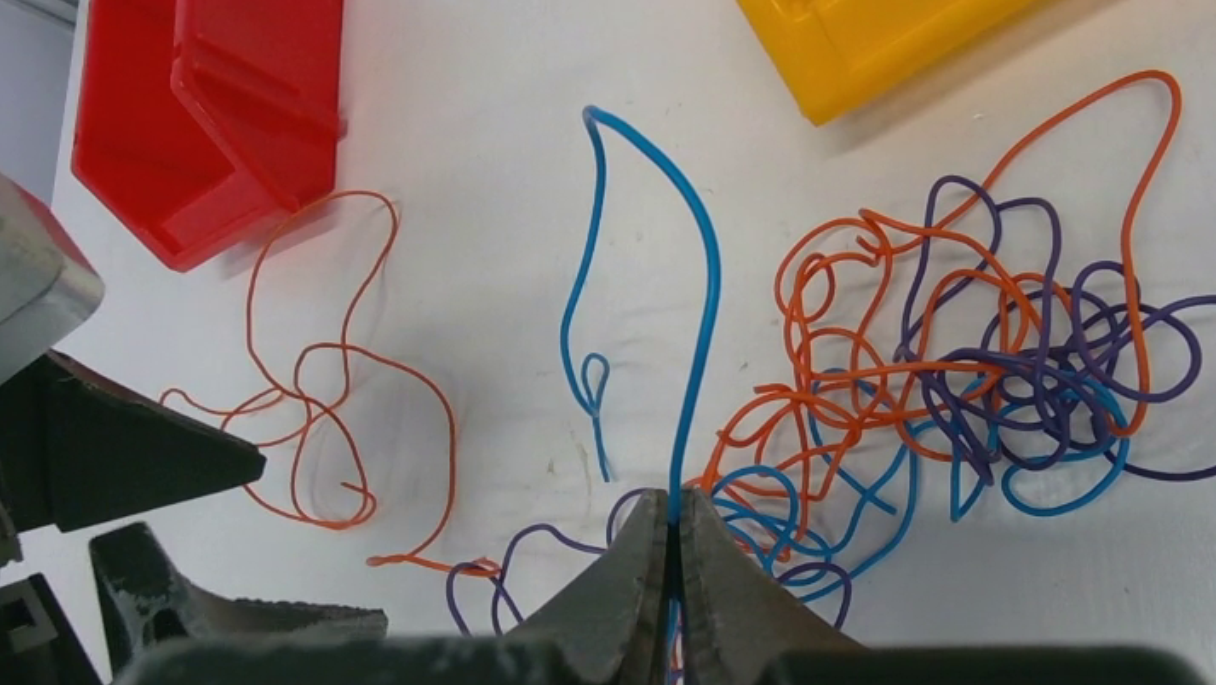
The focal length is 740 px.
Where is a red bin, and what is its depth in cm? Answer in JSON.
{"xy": [206, 121], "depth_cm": 32.5}
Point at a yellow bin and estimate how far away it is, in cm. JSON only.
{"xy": [848, 45], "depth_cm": 18.7}
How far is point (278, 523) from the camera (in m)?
0.373
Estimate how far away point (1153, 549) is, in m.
0.170
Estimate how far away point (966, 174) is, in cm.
20.5
